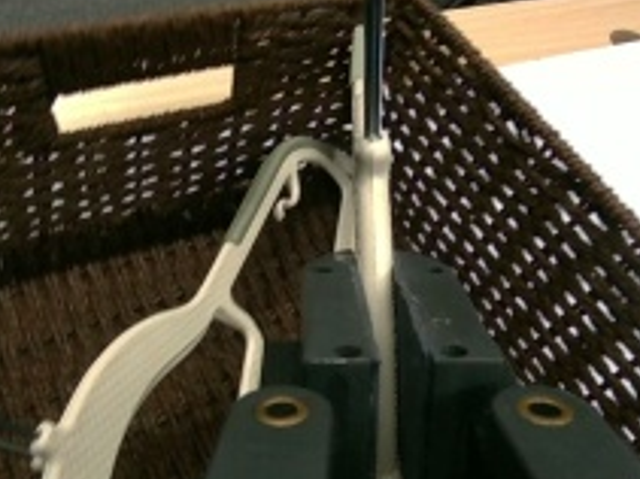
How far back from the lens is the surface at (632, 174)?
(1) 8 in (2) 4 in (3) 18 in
3
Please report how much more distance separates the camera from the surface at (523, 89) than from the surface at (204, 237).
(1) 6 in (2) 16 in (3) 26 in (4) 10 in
1
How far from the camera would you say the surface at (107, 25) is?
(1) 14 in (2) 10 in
2
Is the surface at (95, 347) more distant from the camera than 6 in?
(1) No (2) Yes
2
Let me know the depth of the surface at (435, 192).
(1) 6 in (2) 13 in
2
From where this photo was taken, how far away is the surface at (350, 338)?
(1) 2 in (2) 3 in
2
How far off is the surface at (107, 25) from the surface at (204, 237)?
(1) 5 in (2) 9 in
1
